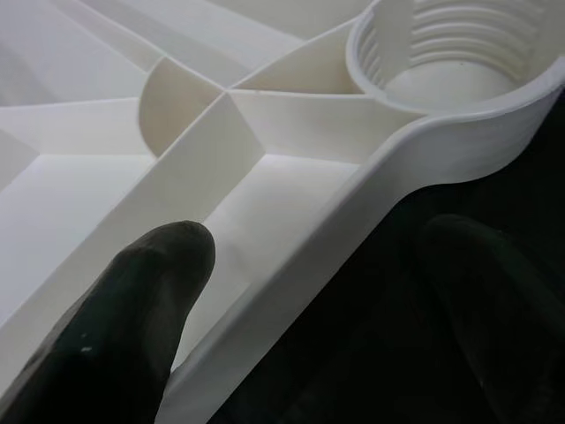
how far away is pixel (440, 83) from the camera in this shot 0.127 m
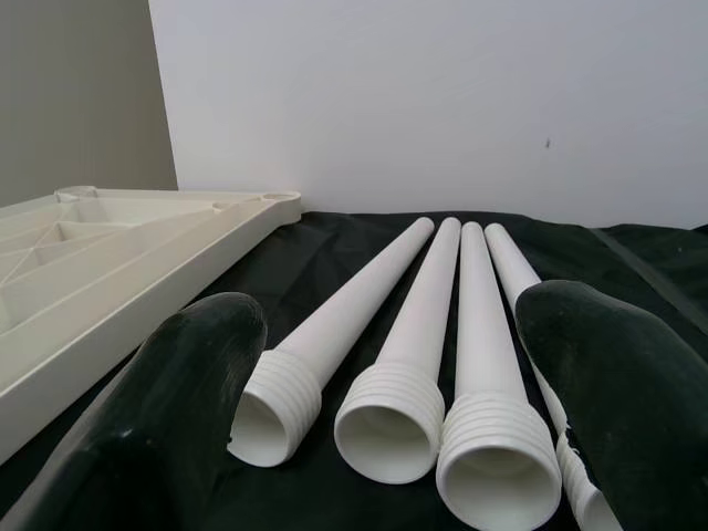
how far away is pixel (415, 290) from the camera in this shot 0.325 m
